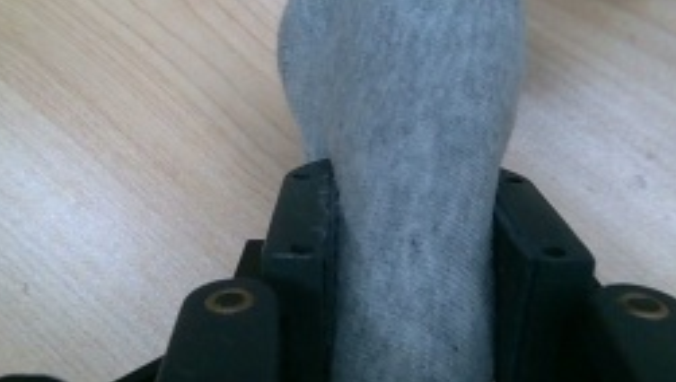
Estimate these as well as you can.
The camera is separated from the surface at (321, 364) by 0.08 m.
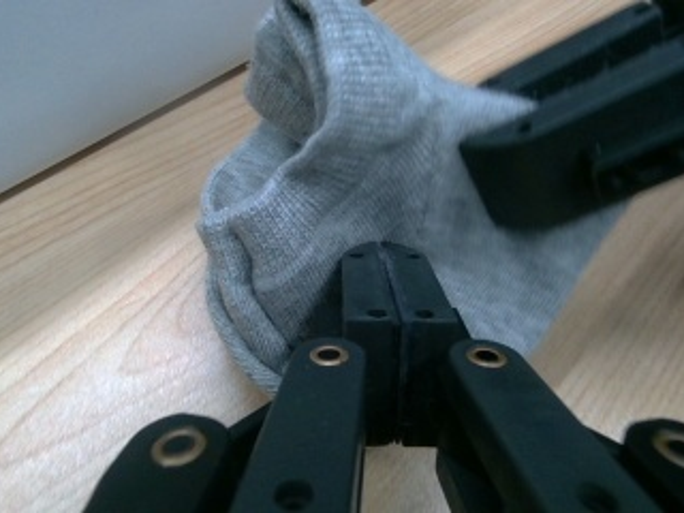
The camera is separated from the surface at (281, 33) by 0.08 m.
